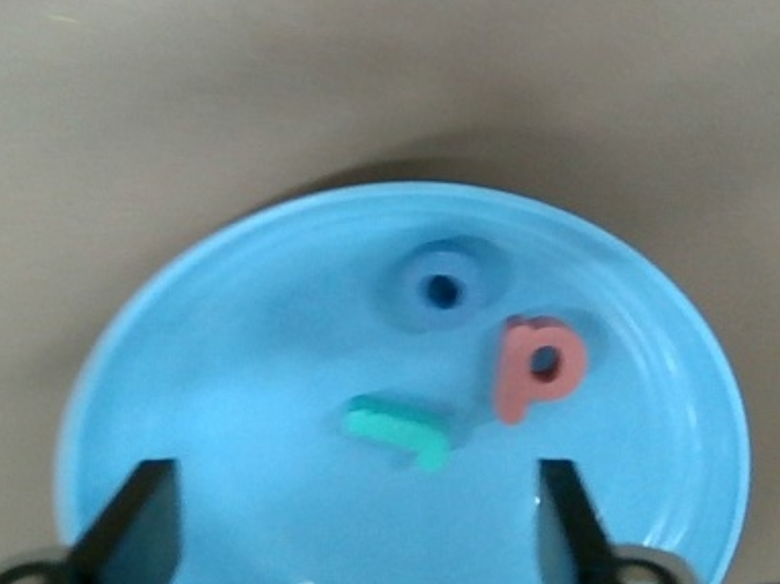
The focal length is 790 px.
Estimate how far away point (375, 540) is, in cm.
24.6
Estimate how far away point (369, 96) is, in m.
0.219
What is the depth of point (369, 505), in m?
0.243
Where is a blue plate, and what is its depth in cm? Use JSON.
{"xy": [345, 554], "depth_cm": 24.6}
